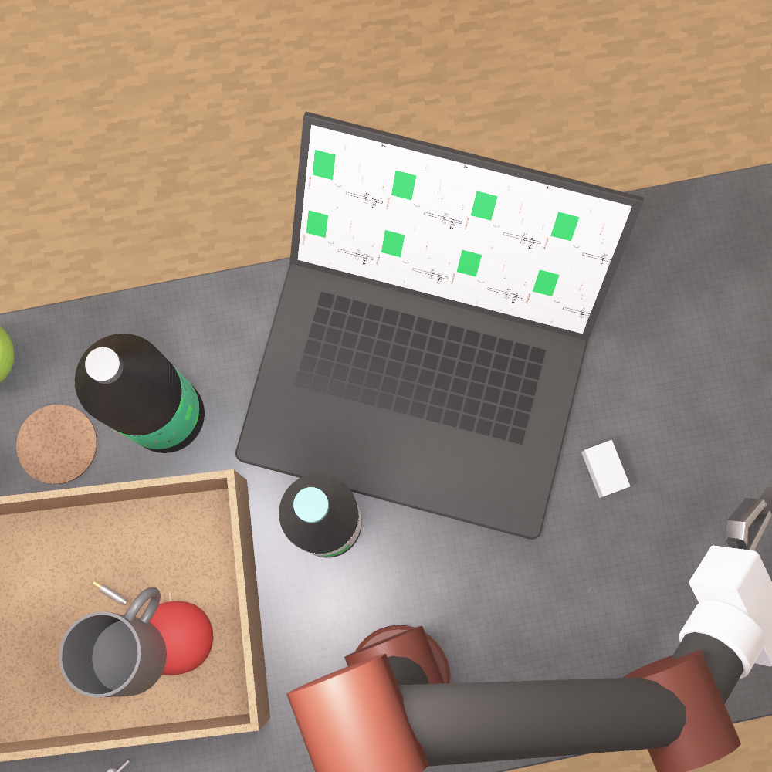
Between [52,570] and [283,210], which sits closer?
[52,570]

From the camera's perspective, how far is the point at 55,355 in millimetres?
1391

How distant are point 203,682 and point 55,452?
303 millimetres

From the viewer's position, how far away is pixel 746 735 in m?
2.203

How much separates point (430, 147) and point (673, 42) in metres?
1.382

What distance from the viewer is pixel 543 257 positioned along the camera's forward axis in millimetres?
1300

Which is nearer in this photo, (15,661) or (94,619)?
(94,619)

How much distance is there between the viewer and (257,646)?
4.198 feet

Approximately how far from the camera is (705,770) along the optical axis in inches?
86.36

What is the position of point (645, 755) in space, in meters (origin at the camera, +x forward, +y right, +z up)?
(2.198, 0.465, -0.664)

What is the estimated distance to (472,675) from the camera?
133.2cm

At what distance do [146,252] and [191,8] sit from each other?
50.8cm

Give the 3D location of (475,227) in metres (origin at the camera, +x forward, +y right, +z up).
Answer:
(1.289, 0.095, 0.167)

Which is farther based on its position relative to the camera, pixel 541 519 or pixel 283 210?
pixel 283 210

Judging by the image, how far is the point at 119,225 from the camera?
236.2 cm

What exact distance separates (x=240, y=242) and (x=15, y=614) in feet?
3.776

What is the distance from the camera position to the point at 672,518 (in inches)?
53.54
